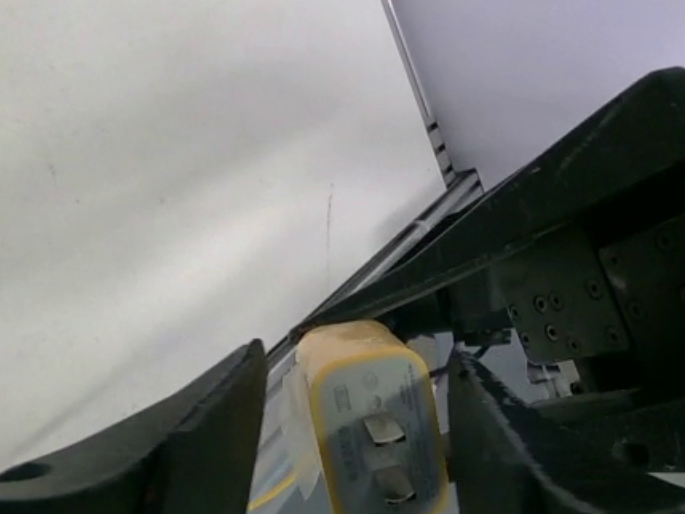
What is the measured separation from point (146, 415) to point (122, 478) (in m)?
0.03

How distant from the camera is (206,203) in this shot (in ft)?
1.52

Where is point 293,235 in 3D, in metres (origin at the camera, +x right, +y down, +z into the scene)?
(-0.041, -0.018, 0.532)

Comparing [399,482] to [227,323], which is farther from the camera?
[227,323]

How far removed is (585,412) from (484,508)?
0.07 metres

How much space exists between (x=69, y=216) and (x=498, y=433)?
34.4cm

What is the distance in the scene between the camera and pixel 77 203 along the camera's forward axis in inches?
15.12

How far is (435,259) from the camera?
0.17m

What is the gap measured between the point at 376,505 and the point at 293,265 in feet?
1.30

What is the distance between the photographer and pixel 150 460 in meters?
0.08

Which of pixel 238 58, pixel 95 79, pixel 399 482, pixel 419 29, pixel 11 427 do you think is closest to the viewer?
pixel 399 482

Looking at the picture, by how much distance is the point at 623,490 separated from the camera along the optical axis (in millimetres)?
67

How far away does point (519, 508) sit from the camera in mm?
70

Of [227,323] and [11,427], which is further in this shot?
[227,323]

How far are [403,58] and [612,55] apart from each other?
0.24m

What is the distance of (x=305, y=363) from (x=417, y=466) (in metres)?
0.04

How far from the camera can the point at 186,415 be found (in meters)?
0.10

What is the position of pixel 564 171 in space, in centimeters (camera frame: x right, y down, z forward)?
(5.4, -2.1, 14.9)

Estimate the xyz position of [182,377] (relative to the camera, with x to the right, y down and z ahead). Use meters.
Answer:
(-0.106, 0.081, 0.421)

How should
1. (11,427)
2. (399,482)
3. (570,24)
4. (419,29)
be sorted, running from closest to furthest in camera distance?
(399,482) < (11,427) < (570,24) < (419,29)

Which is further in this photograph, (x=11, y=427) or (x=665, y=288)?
(x=11, y=427)

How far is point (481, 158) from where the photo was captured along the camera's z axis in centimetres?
82.8

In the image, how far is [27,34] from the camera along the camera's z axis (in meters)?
0.38
